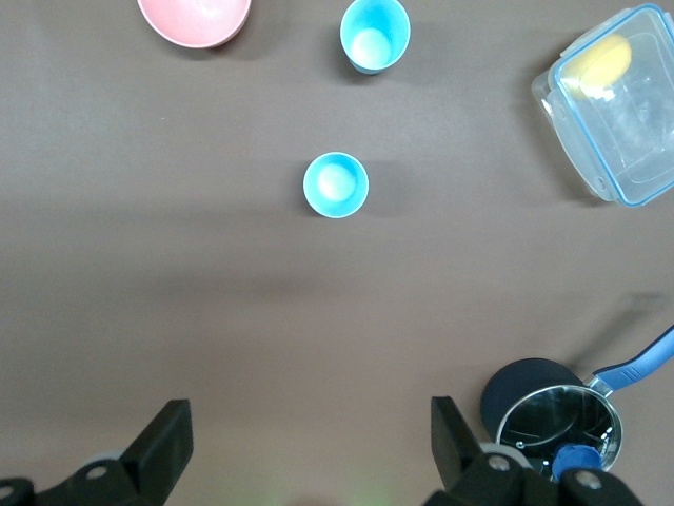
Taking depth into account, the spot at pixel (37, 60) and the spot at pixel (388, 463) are 78 cm apart.
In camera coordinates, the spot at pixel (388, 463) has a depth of 66 cm.
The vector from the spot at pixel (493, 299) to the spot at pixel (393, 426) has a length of 26 cm.
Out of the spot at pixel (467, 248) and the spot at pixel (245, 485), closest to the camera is the spot at pixel (467, 248).
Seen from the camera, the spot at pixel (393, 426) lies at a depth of 65 cm.
